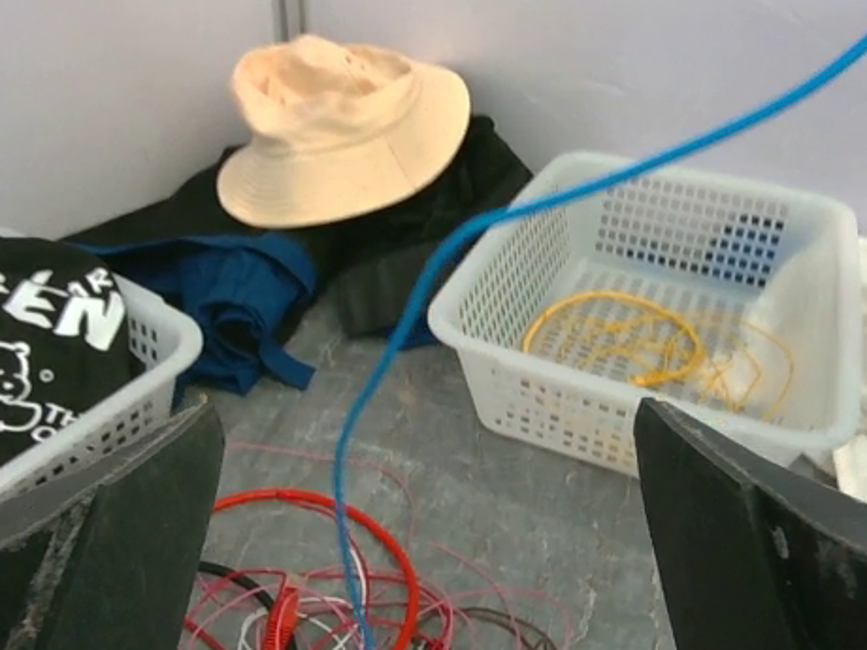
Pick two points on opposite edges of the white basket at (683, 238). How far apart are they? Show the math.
Real span ~ 28.8 cm
Opposite edges: (434, 331), (858, 311)
Span in the image = sqrt((858 - 434)**2 + (331 - 311)**2) = 424 px
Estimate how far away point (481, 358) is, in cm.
45.7
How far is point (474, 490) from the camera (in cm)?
49.9
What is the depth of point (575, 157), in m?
0.705
